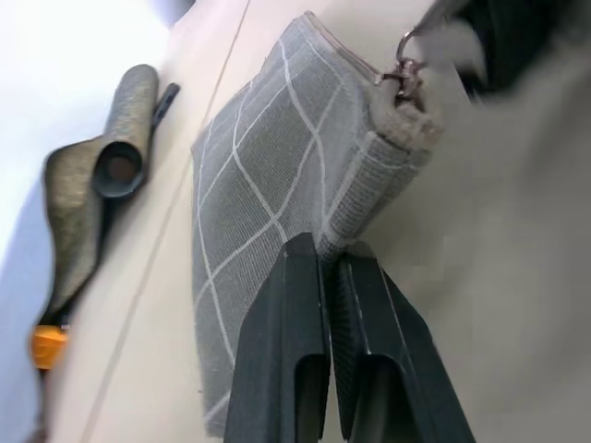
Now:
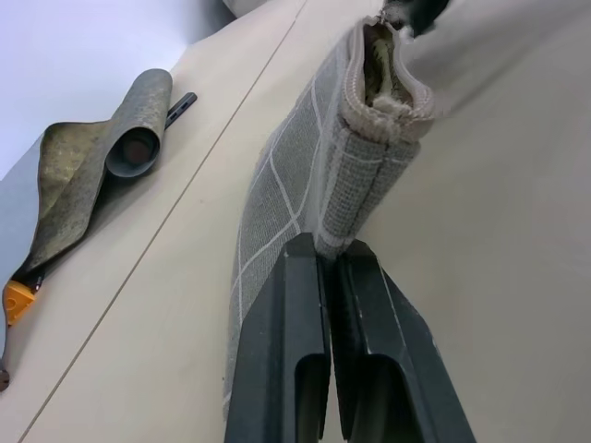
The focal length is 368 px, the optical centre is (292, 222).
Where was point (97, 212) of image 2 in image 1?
[105, 237]
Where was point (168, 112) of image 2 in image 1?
[154, 110]
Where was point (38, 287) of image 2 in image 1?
[64, 326]
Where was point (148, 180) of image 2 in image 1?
[144, 193]
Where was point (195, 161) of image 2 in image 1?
[182, 162]
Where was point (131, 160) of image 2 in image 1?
[118, 178]
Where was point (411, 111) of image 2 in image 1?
on the gripper
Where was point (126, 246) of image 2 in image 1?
[130, 273]
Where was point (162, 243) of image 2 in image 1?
[160, 264]
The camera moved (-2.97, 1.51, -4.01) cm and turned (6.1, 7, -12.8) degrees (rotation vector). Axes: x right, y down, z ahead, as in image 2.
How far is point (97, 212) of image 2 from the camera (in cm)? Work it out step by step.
In image 1: (105, 237)
Lens distortion: small
Without the rotation = (105, 237) rotated by (-6.1, -7, 12.8) degrees = (41, 228)
Parallax in x = 41 - 97 = -56 px
Pixels from centre = 41 - 292 = -251 px
Depth = (focal length × move right - pixels from centre × move ahead) / parallax = (368 × (-2.97) - (-251) × (-4.01)) / (-56) = (-1092.96 - 1006.51) / (-56) = -2099.47 / (-56) = 37.5 cm
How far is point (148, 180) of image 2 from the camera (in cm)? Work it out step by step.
In image 1: (144, 193)
Lens distortion: small
Without the rotation = (144, 193) rotated by (-6.1, -7, 12.8) degrees = (97, 193)
Parallax in x = 97 - 148 = -51 px
Pixels from centre = 97 - 292 = -195 px
Depth = (focal length × move right - pixels from centre × move ahead) / parallax = (368 × (-2.97) - (-195) × (-4.01)) / (-51) = (-1092.96 - 781.95) / (-51) = -1874.91 / (-51) = 36.8 cm
